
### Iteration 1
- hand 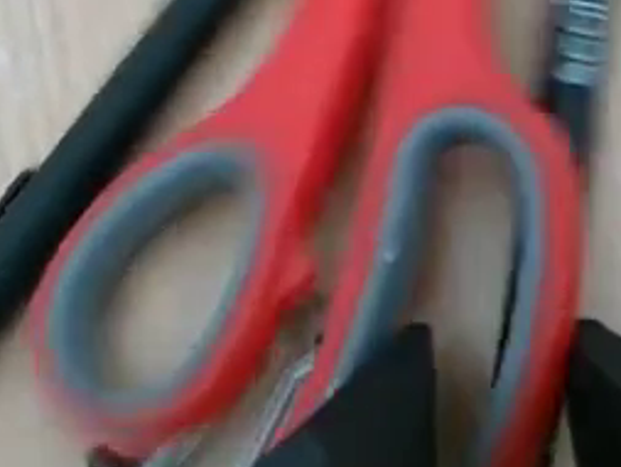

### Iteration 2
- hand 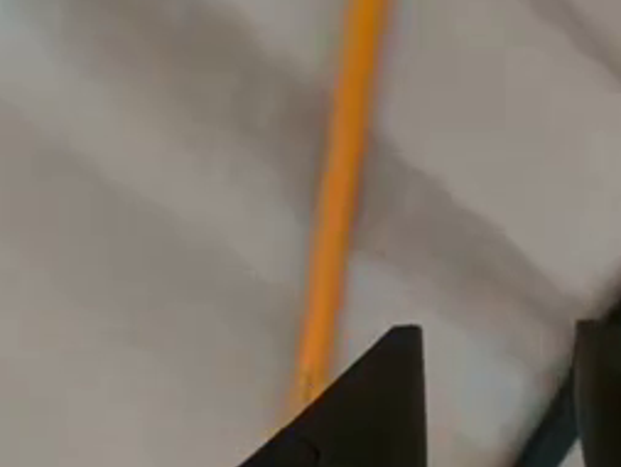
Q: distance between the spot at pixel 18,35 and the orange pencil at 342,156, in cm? 7.1 cm
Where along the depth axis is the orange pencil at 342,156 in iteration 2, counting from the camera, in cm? 17.4 cm
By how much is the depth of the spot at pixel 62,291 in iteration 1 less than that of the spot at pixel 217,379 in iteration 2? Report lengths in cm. 9.4 cm
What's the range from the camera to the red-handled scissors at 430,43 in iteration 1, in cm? 10.2 cm
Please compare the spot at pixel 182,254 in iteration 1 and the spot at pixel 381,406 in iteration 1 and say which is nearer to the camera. The spot at pixel 381,406 in iteration 1
